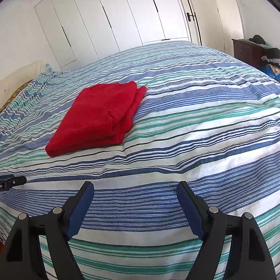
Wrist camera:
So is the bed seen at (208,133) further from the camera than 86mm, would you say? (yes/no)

yes

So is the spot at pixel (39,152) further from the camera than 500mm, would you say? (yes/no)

no

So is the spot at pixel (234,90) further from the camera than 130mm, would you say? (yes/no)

yes

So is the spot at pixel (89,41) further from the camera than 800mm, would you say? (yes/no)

yes

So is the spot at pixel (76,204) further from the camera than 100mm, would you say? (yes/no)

no

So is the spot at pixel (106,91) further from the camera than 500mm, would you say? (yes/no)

no

